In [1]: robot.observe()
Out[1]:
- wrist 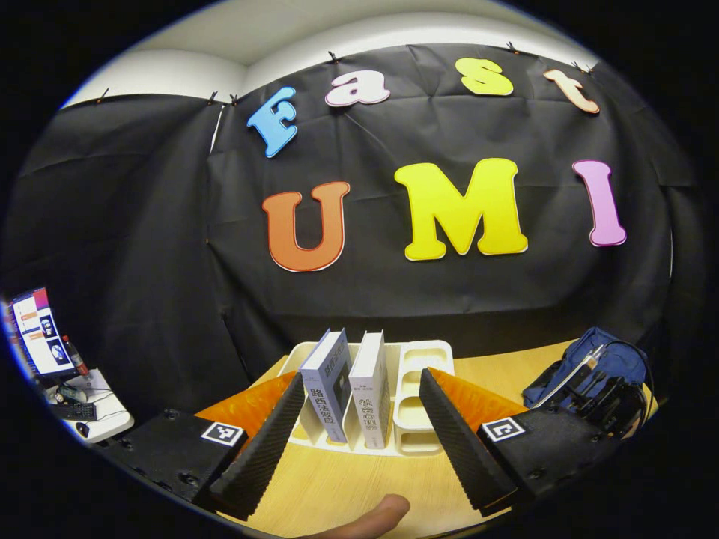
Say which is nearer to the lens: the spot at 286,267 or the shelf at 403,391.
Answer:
shelf at 403,391
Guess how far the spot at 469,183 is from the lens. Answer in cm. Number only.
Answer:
50.6
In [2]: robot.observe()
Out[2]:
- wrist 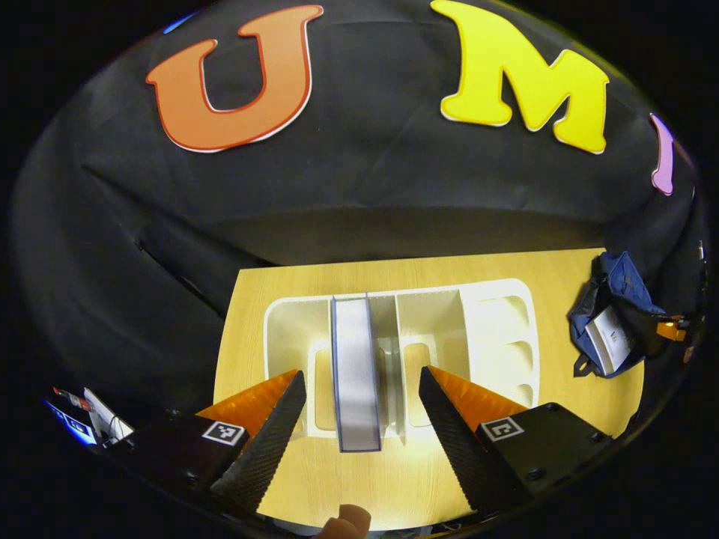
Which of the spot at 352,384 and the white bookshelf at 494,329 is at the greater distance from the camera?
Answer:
white bookshelf at 494,329
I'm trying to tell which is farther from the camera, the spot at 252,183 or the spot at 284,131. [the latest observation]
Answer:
spot at 252,183
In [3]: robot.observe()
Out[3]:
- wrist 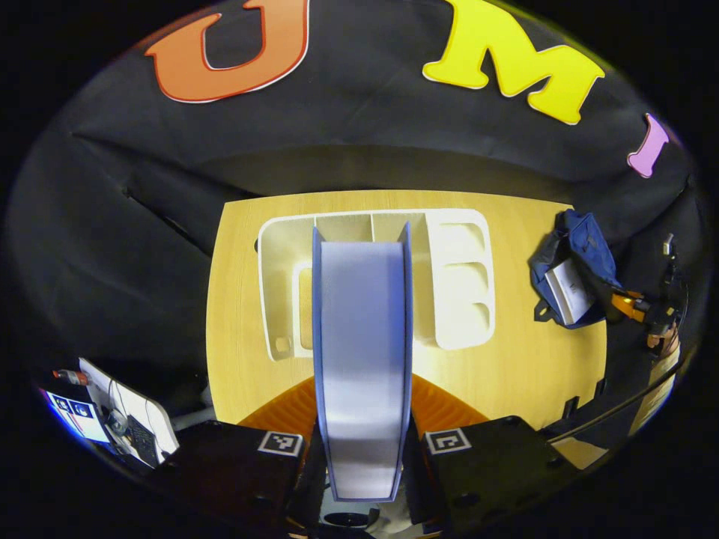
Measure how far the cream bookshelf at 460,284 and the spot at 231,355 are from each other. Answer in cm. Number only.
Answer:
44.6
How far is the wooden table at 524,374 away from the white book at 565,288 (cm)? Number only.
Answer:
24.0
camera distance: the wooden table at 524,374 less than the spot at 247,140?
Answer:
no
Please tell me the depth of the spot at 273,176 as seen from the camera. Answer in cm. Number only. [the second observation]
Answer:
30.7
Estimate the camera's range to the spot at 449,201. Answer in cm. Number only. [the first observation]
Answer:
52.7
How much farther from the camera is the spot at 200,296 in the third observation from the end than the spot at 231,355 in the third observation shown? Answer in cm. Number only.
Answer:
29.9
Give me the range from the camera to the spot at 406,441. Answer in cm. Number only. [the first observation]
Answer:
26.7
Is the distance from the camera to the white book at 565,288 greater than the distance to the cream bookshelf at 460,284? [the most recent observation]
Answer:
yes
